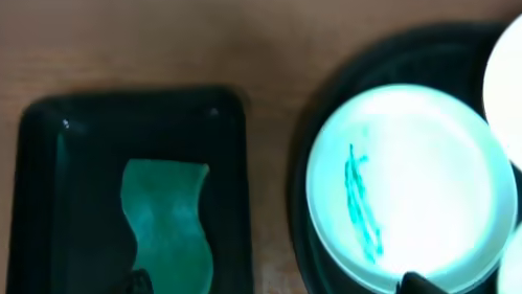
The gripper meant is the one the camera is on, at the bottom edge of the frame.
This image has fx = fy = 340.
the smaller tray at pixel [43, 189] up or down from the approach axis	down
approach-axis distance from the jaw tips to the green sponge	6.1 inches
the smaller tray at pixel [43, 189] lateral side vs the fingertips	left
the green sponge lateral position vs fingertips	3.4 inches to the left
